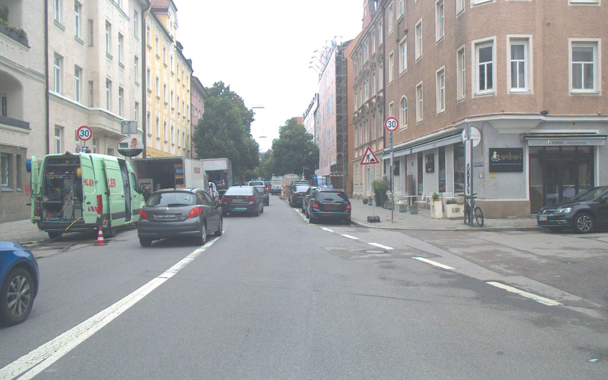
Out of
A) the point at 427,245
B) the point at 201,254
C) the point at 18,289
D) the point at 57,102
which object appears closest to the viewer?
the point at 18,289

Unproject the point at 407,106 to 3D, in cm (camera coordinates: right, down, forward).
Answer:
(642, -494, 3237)

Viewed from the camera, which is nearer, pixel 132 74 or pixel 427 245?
pixel 427 245

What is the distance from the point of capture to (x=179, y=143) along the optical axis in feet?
207

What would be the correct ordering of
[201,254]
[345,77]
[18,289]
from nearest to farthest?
[18,289] < [201,254] < [345,77]

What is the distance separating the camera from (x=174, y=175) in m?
31.8

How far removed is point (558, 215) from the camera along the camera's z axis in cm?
1613

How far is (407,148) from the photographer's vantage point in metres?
31.9

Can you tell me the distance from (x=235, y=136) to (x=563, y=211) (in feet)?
180

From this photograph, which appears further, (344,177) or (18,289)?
(344,177)

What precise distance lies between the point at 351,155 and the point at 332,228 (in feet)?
125

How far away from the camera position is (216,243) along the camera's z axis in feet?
47.3

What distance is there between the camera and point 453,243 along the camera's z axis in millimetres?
13760

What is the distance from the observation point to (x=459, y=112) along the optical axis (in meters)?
22.3

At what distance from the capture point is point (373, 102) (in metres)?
42.4

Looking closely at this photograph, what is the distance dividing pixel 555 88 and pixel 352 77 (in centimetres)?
3748

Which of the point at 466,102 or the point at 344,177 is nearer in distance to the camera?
the point at 466,102

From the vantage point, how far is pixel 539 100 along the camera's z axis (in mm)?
20340

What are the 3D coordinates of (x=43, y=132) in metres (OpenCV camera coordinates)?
(-12.60, -2.67, 25.59)

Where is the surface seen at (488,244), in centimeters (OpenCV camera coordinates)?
(470, 133, 1335)

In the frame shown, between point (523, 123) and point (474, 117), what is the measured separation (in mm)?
1863

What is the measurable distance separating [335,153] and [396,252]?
46.4 metres

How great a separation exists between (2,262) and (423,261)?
7.59 metres
